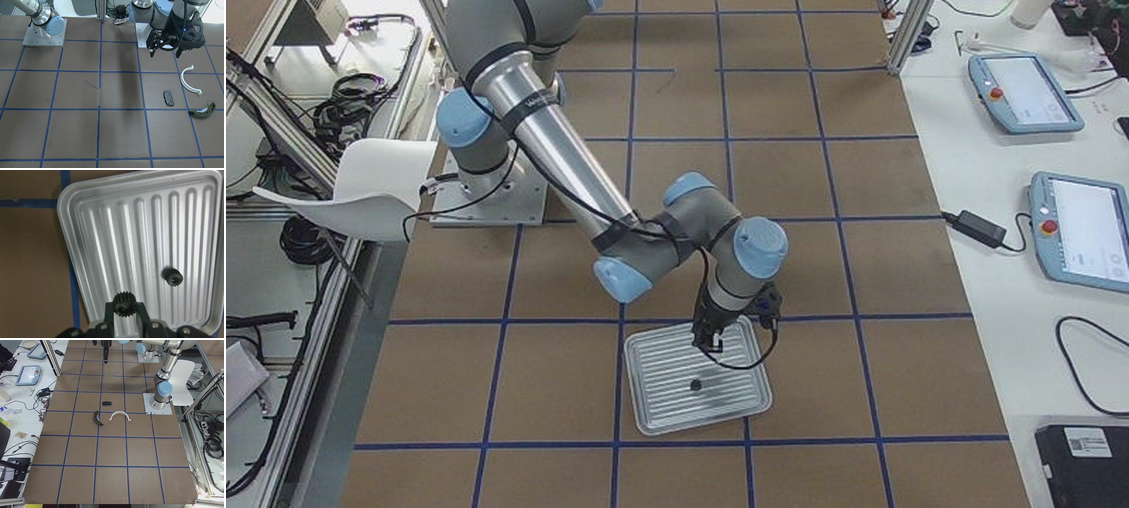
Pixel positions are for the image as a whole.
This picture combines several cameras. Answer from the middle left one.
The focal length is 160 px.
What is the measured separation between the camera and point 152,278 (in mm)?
224

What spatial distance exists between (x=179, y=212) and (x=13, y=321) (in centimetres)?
27.4

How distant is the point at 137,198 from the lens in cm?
18.1

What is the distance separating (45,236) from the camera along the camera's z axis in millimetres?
192

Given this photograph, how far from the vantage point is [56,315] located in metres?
0.239

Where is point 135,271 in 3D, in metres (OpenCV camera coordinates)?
(0.031, 0.023, 0.218)

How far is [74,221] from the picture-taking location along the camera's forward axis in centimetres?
18.5

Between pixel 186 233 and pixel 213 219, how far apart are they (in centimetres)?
3.6

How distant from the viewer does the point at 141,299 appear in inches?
9.31

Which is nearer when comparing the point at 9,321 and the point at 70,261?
the point at 70,261

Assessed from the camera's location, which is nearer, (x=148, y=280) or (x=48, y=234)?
(x=48, y=234)

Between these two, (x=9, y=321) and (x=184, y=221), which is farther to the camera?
(x=9, y=321)

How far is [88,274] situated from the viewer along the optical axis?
0.214m

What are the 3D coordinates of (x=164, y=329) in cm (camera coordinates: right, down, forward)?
(3.2, 4.8, 10.3)

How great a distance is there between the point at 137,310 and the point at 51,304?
0.147 m

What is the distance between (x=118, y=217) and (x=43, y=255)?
0.102m

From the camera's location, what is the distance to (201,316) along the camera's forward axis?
261 millimetres
